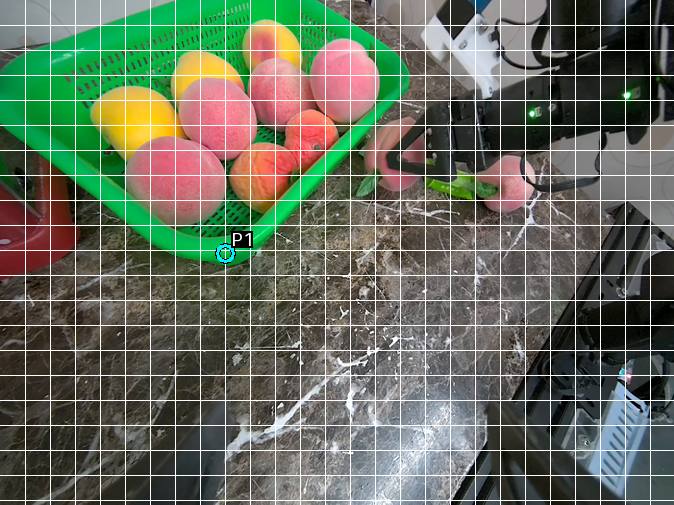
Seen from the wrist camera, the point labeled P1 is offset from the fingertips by ten centimetres to the left.
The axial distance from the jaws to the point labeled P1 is thirteen centimetres.
